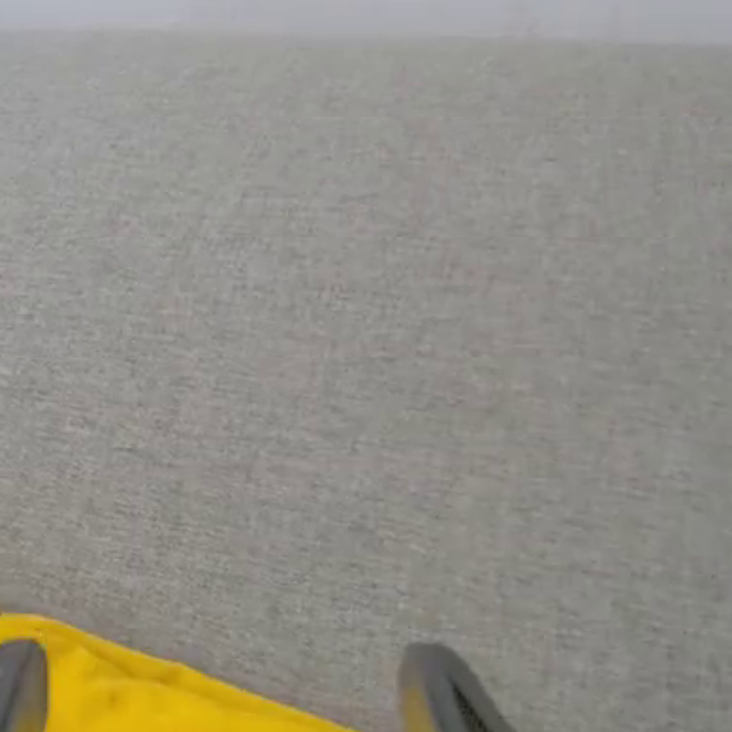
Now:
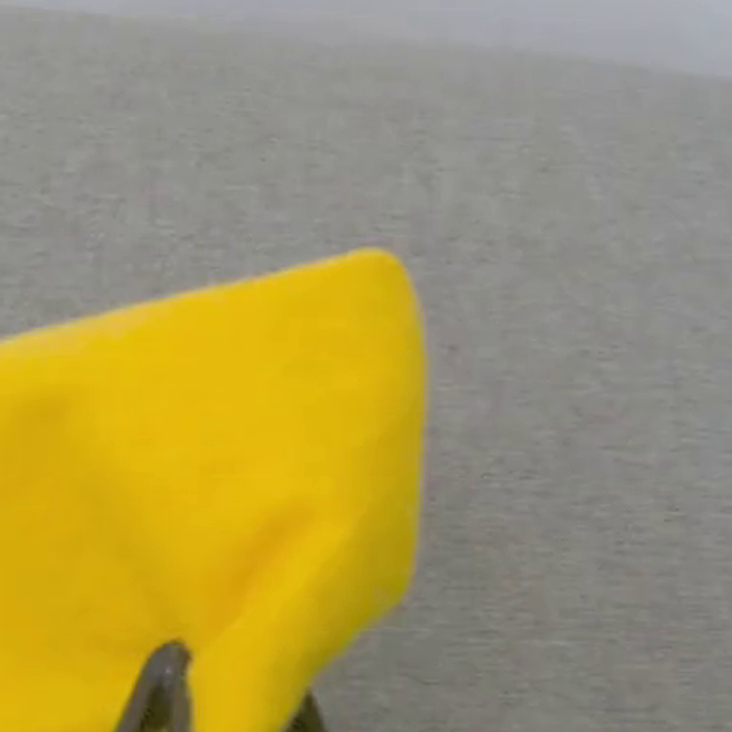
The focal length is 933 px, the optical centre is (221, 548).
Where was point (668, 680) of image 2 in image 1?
out of view
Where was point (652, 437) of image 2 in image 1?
out of view
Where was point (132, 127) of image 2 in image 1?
out of view
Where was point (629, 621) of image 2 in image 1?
out of view
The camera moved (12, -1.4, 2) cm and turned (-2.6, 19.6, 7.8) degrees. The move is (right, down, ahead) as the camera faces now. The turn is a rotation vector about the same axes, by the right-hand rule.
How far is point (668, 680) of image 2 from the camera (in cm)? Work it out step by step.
Same point in image 1: out of view, so can't triangulate
Estimated depth ≈ 21.1 cm
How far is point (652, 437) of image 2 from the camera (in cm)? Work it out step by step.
Same point in image 1: out of view, so can't triangulate
Estimated depth ≈ 24.3 cm
